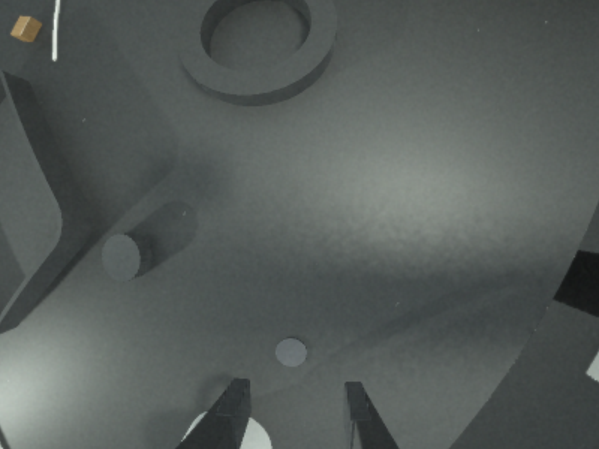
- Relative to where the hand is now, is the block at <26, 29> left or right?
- left
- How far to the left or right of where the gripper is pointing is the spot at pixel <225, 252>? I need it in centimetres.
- 5.5 centimetres to the left
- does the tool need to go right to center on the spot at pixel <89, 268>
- no
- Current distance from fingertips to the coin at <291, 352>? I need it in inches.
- 4.4 inches
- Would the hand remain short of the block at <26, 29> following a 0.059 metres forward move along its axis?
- yes
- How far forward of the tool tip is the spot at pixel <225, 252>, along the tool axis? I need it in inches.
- 4.4 inches
